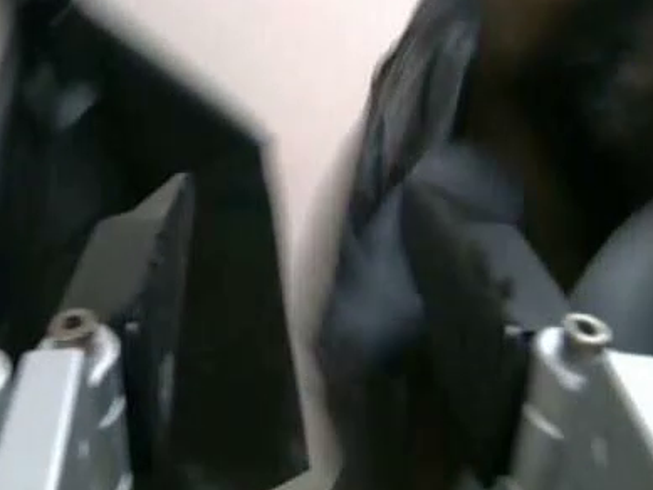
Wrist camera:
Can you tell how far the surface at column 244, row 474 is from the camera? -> approx. 487 mm
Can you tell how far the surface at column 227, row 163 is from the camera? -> approx. 417 mm
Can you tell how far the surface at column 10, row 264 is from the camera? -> approx. 272 mm
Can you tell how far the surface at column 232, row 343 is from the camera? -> approx. 441 mm
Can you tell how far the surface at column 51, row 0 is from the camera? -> approx. 310 mm
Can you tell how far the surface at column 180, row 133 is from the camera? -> approx. 390 mm
